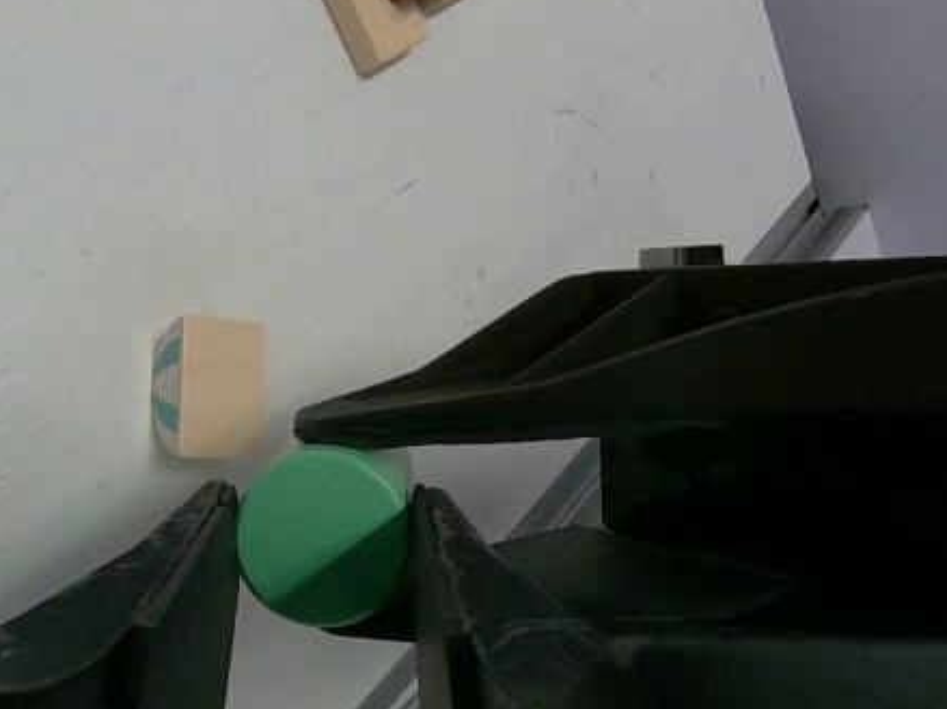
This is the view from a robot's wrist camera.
<question>To reach the smooth green cylinder at [326, 509], which vertical direction in the picture must the light tan block at [208, 358] travel?
Options: up | down</question>
<answer>down</answer>
<question>Judging by depth from the camera, is the light tan block at [208, 358] closer or farther than the smooth green cylinder at [326, 509]?
Options: farther | closer</question>
<answer>farther</answer>
<question>Hey, can you tell me if the light tan block at [208, 358] is wider than 5 cm?
Options: Yes | No</question>
<answer>No</answer>
